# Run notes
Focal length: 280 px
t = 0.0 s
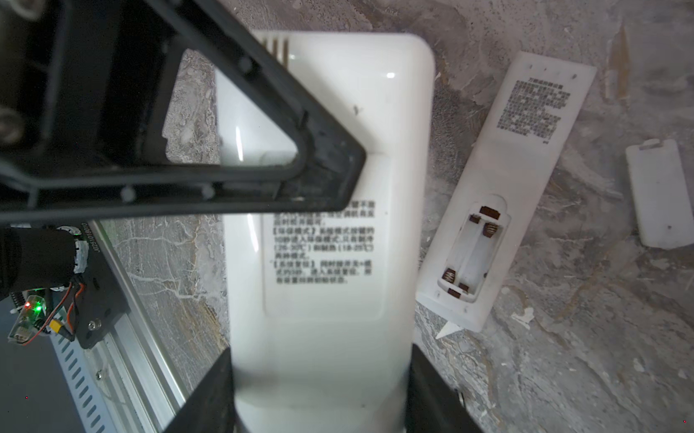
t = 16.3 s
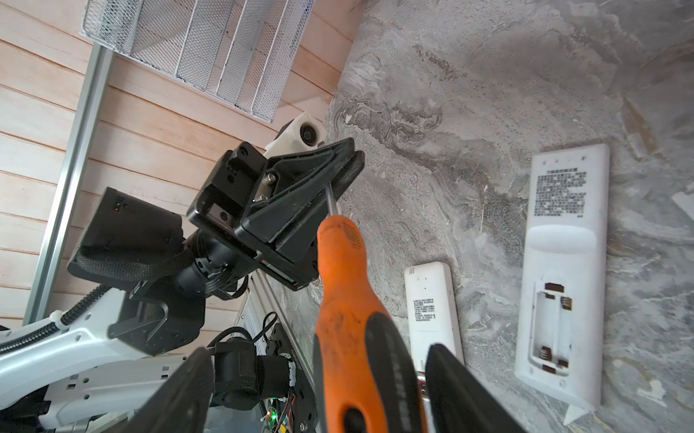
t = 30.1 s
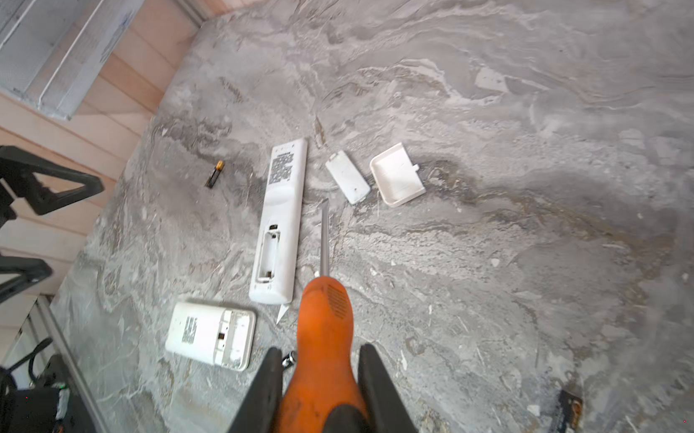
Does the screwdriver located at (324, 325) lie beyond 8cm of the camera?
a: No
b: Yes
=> b
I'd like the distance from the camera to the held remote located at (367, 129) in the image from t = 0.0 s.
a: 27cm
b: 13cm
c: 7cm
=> c
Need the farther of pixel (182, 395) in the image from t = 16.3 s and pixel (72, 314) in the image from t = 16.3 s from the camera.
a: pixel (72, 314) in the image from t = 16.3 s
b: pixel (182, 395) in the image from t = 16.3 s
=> a
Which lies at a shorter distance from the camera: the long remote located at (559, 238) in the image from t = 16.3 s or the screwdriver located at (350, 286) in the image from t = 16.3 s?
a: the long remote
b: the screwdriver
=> b
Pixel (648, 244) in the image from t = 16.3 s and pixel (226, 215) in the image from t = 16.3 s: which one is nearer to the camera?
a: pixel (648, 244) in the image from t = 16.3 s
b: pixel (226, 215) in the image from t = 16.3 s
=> b
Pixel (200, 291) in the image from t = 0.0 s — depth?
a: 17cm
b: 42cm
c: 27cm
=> c
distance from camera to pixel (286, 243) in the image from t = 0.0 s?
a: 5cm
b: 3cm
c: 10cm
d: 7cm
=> d
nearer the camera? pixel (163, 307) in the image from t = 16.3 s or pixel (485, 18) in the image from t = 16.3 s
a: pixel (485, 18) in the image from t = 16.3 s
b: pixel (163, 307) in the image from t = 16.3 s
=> b
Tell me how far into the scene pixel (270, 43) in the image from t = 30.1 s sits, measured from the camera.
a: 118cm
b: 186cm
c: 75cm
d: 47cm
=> d
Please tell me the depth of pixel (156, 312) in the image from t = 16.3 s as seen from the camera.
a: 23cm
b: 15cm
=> a
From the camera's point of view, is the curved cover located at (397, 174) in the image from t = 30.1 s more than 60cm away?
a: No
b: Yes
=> a
